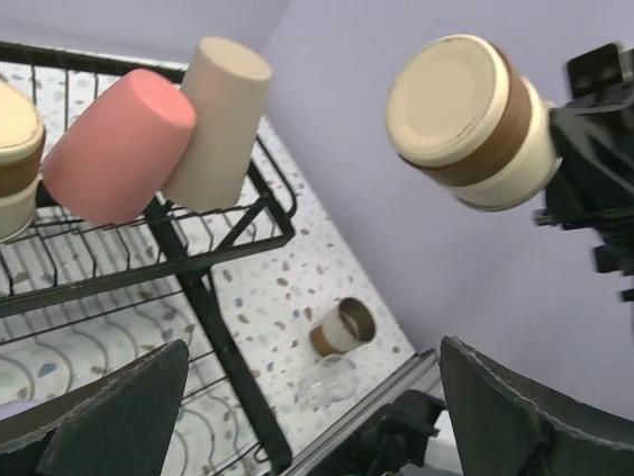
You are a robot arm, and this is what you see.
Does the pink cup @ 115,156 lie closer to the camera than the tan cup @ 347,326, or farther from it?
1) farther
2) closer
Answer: 2) closer
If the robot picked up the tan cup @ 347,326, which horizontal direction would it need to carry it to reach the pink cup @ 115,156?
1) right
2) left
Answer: 2) left
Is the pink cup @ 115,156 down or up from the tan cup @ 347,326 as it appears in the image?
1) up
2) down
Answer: 1) up
